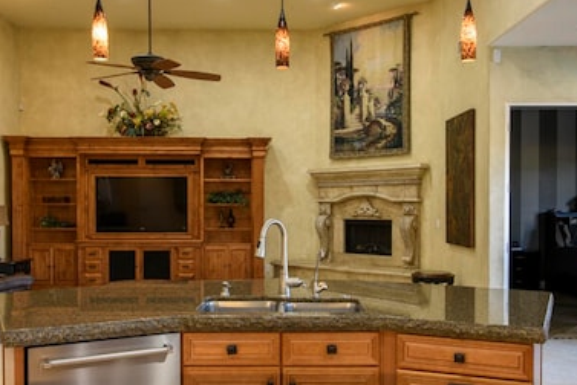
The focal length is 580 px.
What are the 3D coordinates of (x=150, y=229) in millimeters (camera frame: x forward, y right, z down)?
(8264, -1972, 543)

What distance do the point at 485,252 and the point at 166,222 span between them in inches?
178

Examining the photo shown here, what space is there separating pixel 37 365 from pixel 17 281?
4114 millimetres

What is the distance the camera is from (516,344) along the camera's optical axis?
2128 millimetres

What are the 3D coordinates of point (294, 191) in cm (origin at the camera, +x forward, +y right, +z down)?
(856, 9, 0)

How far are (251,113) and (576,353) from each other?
5349 millimetres

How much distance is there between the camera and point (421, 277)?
6315 millimetres

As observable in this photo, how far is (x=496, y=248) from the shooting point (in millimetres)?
5632

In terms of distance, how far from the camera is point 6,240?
808 cm

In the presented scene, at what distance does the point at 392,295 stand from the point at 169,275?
5832 mm

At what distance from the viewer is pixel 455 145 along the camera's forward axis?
6461 mm

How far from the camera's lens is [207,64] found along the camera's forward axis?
869cm

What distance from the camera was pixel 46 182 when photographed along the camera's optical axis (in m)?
8.50

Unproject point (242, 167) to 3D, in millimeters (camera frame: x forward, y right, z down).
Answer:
(8653, -684, -366)

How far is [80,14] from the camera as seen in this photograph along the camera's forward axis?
316 inches

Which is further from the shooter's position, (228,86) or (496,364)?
(228,86)

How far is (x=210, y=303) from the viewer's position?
2.68m

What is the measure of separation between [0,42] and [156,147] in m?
2.57

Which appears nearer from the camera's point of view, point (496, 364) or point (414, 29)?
point (496, 364)

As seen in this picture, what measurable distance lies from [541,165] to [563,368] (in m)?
4.43
